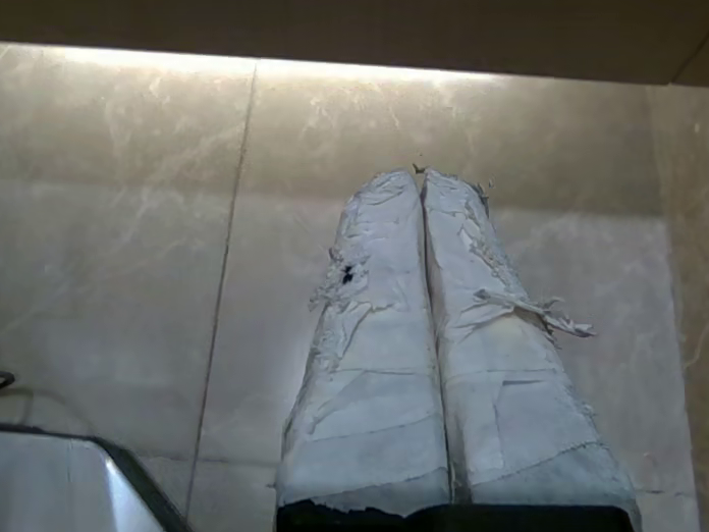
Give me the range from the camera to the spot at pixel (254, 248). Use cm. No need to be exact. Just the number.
84
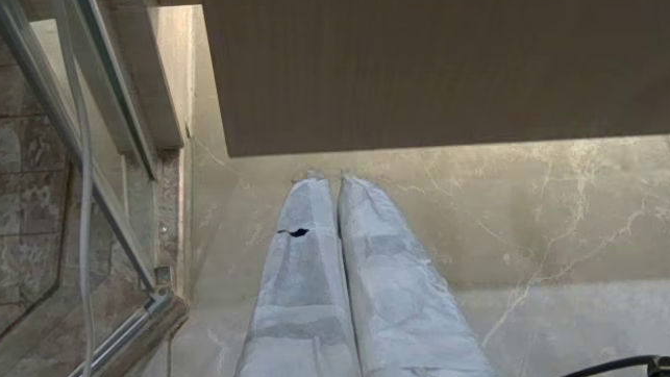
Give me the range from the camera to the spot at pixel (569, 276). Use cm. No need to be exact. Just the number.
67
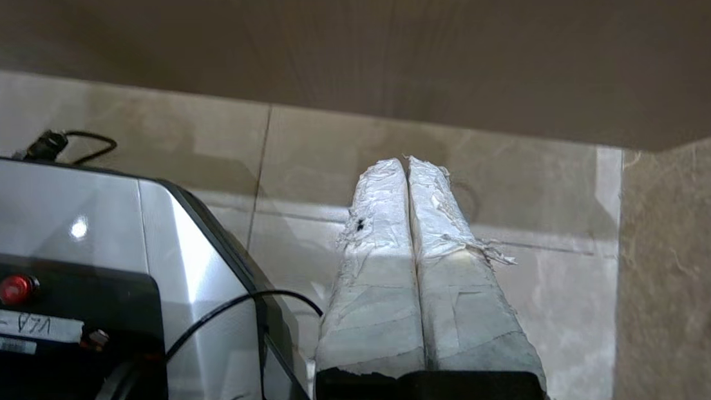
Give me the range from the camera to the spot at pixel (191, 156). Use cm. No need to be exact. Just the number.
66
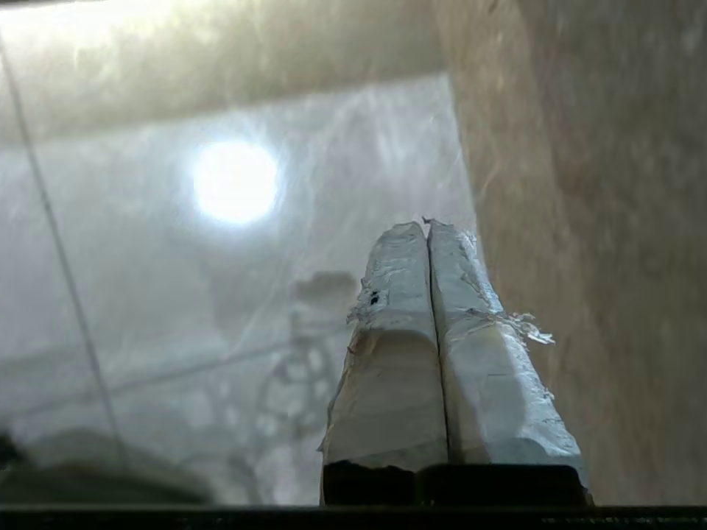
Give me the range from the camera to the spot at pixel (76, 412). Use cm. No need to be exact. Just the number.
65
